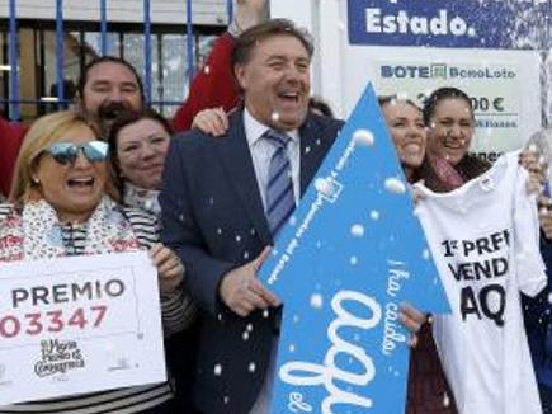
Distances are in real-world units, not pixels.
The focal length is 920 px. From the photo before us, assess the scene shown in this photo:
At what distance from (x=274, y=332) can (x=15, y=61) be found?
2.39 meters

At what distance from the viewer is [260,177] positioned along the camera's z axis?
3.09 meters

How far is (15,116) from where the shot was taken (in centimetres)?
468

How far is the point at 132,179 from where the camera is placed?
137 inches

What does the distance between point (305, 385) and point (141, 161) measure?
43.4 inches

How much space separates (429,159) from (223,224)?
2.81 feet

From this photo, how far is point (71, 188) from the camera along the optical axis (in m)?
3.01

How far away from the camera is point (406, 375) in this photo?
285cm

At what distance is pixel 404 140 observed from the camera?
130 inches

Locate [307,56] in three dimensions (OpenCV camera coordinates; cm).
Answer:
(11, -50, 310)

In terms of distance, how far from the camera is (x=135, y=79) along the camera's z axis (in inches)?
151

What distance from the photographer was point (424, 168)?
3368mm

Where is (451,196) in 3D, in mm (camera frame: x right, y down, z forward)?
(619, -39, 3209)

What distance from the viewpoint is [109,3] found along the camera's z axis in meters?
4.82

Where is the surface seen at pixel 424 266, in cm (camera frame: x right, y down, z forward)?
(46, 18, 283)

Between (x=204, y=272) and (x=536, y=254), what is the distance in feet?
3.92

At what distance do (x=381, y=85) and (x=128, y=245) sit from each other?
2125 mm

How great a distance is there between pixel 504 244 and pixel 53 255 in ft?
4.92
